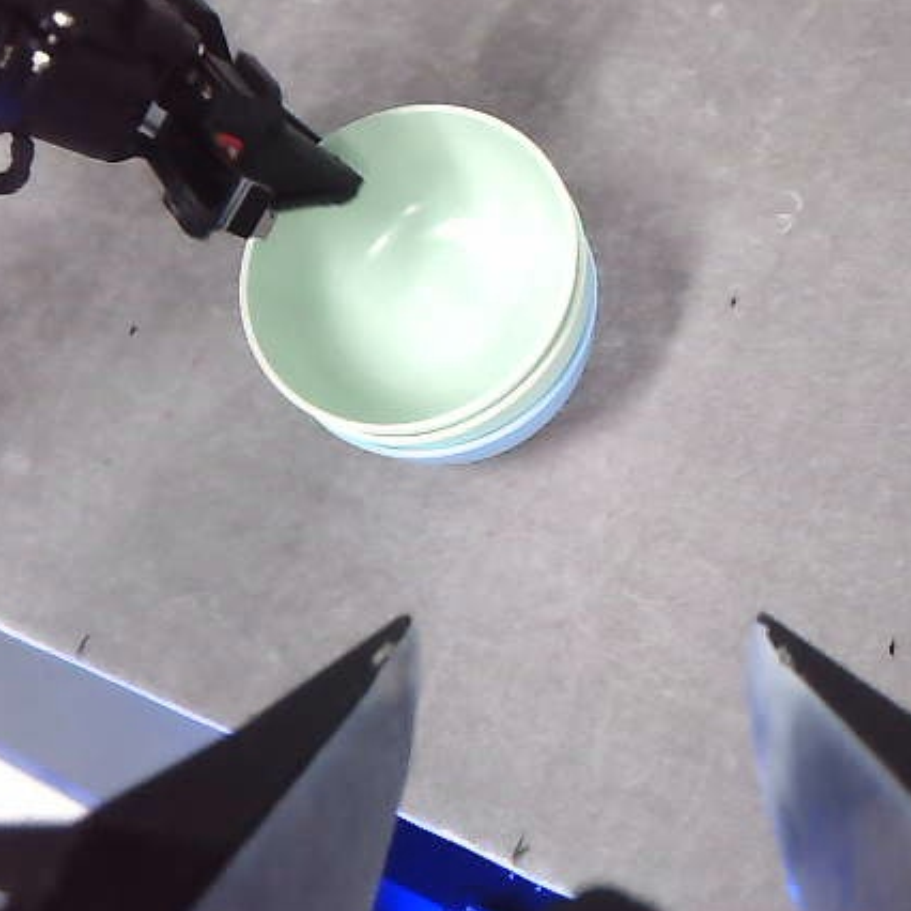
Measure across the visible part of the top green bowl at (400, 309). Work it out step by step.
Actual size ≈ 13.3 cm
Edge pixels: (313, 413), (518, 134)
Apparent size = √((518 - 313)² + (413 - 134)²) = 346 px
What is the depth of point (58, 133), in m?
0.312
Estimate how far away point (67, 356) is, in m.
0.492
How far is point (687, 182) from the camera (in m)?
0.460
